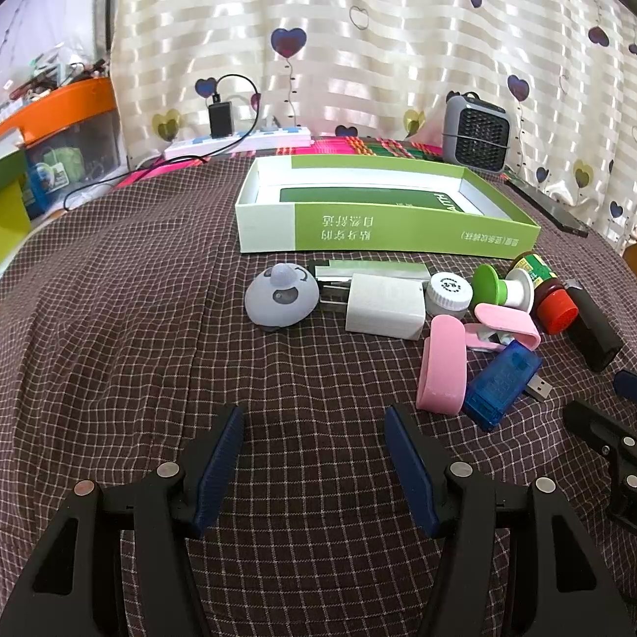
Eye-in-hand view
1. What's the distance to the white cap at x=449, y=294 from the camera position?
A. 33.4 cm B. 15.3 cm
B
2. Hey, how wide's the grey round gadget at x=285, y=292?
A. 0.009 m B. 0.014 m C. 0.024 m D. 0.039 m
D
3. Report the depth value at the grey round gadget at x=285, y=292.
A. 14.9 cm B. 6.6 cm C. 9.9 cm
A
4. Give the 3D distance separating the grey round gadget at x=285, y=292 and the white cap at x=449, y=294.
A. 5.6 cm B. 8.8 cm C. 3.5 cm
B
